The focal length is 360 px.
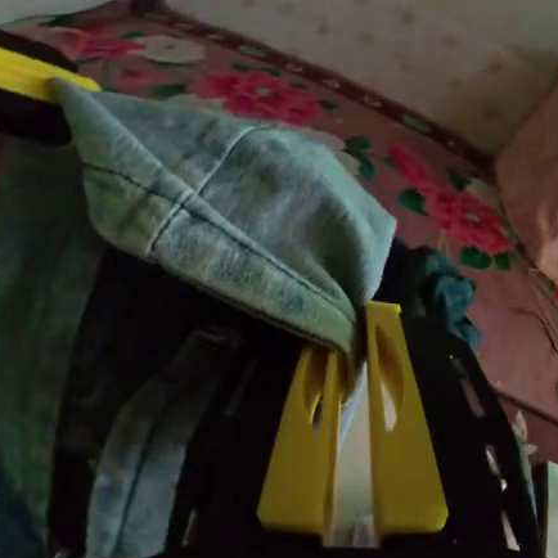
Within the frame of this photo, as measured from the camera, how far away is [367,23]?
1793 millimetres

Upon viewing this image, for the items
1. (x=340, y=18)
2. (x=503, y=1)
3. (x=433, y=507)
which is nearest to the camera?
(x=433, y=507)

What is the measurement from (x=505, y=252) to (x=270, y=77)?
4.550ft

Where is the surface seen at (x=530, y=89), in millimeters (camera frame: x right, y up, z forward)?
(1395, 1146, 1587)

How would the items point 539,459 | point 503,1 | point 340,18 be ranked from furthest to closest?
point 340,18, point 503,1, point 539,459

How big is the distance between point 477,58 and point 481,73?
95 mm

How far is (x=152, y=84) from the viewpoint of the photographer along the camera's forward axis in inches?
52.92

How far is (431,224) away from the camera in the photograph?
114.9 centimetres

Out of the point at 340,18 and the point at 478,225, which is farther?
the point at 340,18

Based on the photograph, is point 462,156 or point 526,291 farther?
point 462,156

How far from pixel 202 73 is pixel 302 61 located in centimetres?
82.3

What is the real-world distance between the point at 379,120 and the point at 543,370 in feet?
4.66

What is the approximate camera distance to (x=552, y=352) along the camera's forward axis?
0.86m

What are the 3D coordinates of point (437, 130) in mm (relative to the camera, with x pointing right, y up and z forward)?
(888, 881, 1855)

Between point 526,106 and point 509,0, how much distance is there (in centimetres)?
63.7

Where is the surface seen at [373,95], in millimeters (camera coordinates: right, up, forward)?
(523, 1097, 1938)

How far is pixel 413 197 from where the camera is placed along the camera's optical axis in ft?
4.08

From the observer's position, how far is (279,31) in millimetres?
2010

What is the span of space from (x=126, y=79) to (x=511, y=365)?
172.9 cm

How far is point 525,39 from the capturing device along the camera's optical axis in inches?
57.19

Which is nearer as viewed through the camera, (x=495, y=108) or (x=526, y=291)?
(x=526, y=291)

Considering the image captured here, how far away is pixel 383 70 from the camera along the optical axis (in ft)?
6.26

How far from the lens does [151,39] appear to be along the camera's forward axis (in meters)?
1.73
